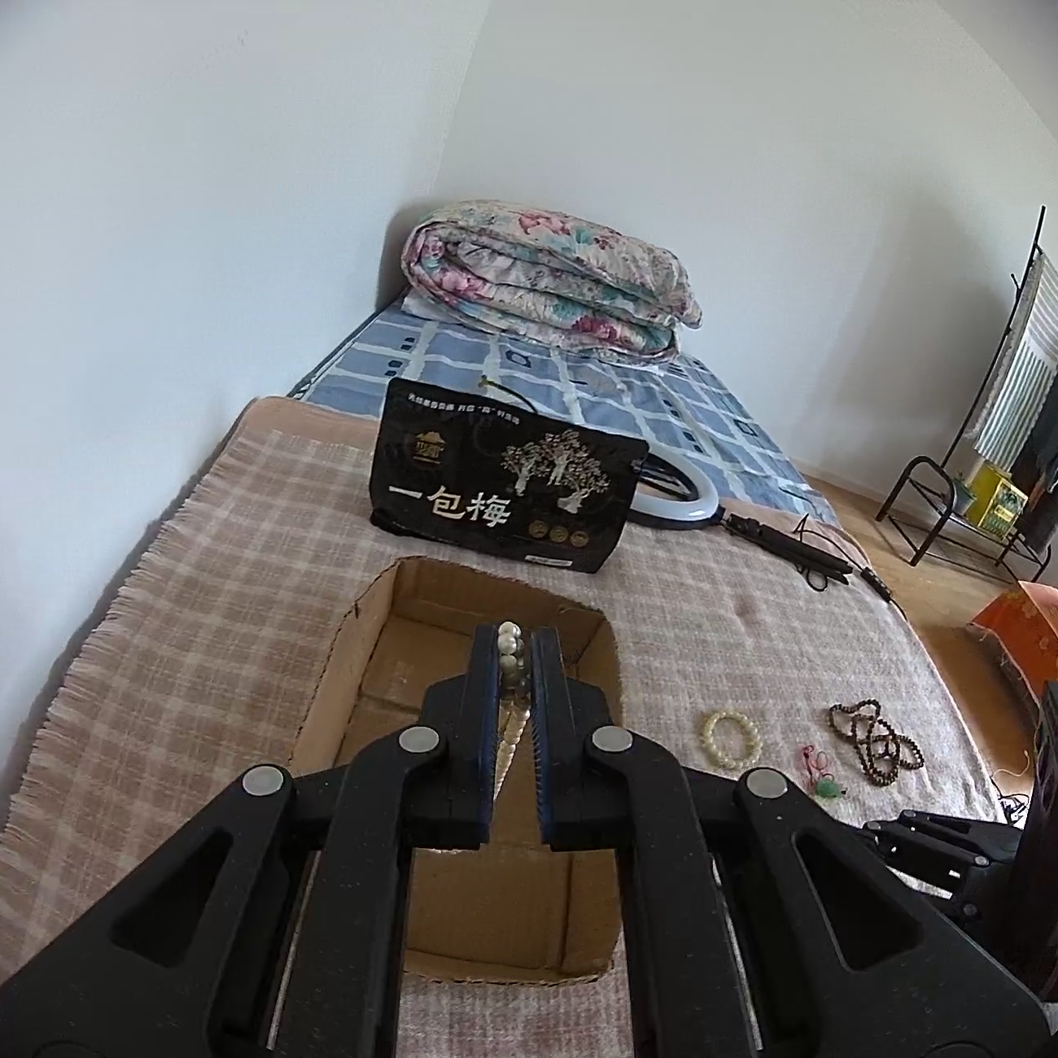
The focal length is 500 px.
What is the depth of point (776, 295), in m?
1.519
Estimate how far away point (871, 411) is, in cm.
174.5
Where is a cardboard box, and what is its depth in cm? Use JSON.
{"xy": [516, 912], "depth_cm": 21.9}
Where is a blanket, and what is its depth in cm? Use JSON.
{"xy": [561, 281], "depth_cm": 110.1}
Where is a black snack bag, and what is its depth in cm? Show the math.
Pixel: (475, 472)
Opposite edges: (375, 450), (629, 506)
Size in the image = √((629 − 375)² + (506 − 450)²) = 260 px
Real size ≈ 23.4 cm
Distance from the camera = focal length × real size / size in the image = 500 × 23.4 / 260 = 45.0 cm
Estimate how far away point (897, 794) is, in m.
0.325
